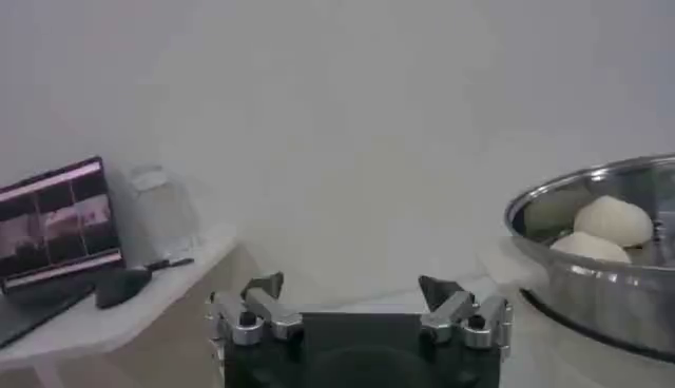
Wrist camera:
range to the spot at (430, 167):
67.5 centimeters
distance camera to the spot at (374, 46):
64.5 centimeters
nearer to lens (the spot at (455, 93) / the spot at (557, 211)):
the spot at (557, 211)
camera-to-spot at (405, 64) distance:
64.2 centimeters
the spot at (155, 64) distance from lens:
72.3 centimeters
